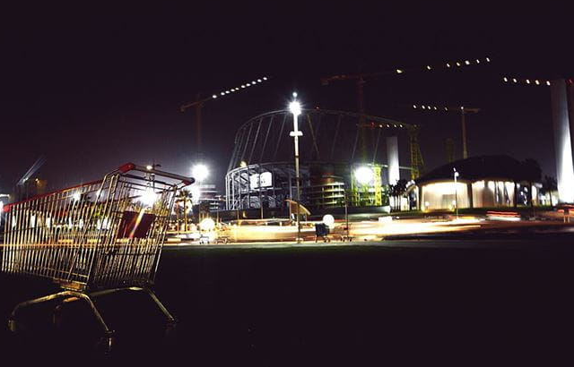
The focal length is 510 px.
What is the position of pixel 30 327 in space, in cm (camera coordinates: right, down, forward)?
(-259, 146, 514)

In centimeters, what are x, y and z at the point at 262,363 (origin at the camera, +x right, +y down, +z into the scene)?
(-18, 130, 364)

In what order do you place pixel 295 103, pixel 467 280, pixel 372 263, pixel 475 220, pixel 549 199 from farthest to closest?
pixel 549 199, pixel 475 220, pixel 295 103, pixel 372 263, pixel 467 280

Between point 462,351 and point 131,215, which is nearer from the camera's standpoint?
point 462,351

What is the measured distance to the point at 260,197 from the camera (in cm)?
7682

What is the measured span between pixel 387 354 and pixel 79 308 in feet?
13.0

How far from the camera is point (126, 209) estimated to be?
4.92m

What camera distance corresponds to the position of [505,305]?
221 inches

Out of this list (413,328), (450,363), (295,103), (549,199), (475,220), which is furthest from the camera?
(549,199)

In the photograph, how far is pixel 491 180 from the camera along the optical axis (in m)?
58.2

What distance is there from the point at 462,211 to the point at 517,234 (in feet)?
94.9

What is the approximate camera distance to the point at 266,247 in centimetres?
1583

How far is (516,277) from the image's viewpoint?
773 cm

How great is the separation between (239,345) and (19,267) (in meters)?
2.68

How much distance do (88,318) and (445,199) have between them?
5840 cm

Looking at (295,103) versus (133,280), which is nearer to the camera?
(133,280)

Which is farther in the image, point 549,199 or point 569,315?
point 549,199

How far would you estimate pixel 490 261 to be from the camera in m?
9.98

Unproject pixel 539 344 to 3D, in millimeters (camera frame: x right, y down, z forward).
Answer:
(2006, 1279, 4008)

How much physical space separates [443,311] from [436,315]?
0.26m

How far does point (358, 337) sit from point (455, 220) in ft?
96.3

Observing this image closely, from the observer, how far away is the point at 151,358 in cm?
385

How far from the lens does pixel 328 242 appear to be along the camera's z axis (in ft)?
57.5
